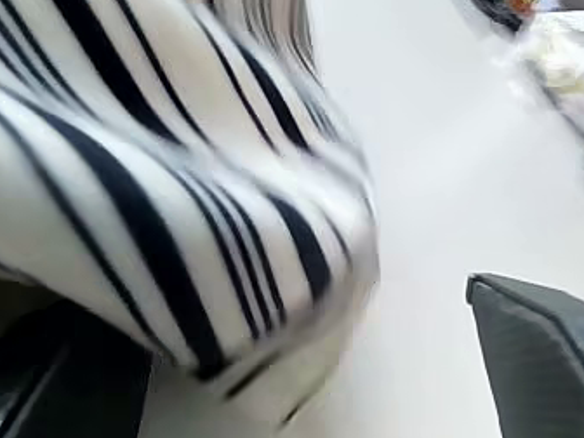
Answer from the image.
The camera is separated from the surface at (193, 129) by 8.4 centimeters.
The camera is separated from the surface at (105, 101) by 7.8 centimeters.
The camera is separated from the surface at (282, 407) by 9.5 centimeters.
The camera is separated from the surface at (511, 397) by 7.8 centimeters.
